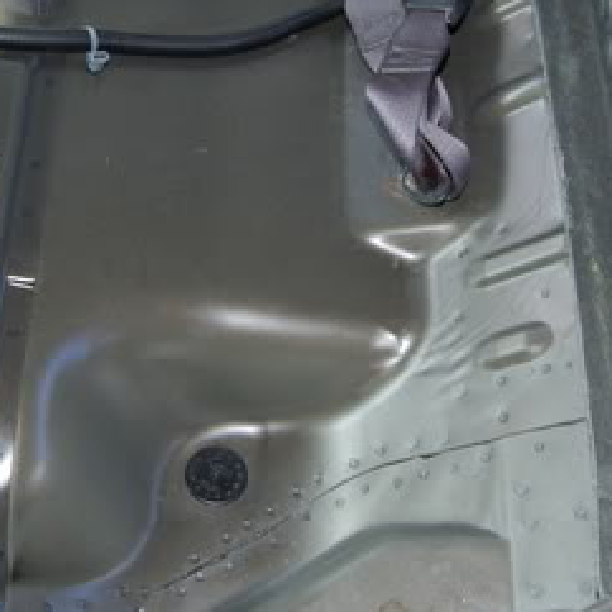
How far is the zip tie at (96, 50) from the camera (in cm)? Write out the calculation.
Endpoints: (89, 25), (95, 74)
Actual size ≈ 4.8 cm
Size in pixels = √((95 − 89)² + (74 − 25)²) = 49 px
Focal length ≈ 1210 px
Distance = focal length × actual size ÷ size in pixels = 1210 × 4.8 ÷ 49 = 118.5 cm
